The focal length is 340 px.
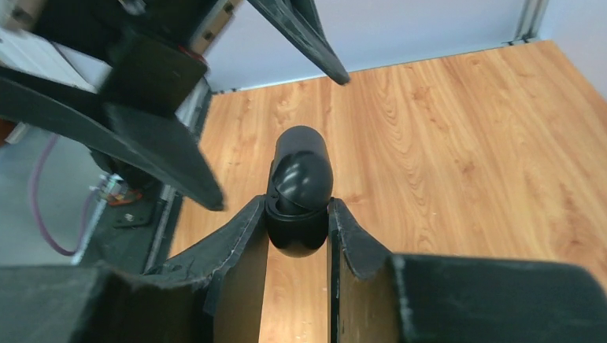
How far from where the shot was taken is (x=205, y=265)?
0.076m

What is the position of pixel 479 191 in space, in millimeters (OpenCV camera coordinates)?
(253, 29, 478)

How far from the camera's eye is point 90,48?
16.9cm

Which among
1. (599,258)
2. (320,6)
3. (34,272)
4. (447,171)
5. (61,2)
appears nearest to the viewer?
(34,272)

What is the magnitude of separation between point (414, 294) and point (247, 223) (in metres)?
0.082

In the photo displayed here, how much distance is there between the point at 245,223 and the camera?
0.110m

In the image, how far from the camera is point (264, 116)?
0.681 metres

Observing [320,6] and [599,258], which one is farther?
[320,6]

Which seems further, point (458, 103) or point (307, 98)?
point (307, 98)

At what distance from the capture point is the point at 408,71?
679 millimetres

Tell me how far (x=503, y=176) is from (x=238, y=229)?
1.620ft

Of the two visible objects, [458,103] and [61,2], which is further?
[458,103]

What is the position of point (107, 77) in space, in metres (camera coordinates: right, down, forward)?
(-0.102, -0.049, 0.175)

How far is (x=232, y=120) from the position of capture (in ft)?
2.277

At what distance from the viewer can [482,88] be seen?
23.87 inches

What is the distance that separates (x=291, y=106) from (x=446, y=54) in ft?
1.263

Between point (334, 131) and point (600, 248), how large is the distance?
1.328 feet

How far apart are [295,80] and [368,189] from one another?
33.7 cm

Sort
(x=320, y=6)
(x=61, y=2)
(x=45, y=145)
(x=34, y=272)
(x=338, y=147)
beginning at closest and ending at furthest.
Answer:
(x=34, y=272), (x=61, y=2), (x=338, y=147), (x=320, y=6), (x=45, y=145)

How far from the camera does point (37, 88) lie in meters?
0.149

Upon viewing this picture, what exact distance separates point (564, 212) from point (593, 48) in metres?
0.314

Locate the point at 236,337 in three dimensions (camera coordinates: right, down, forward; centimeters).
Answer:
(-1.7, 4.2, 8.7)

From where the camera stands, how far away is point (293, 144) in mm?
137
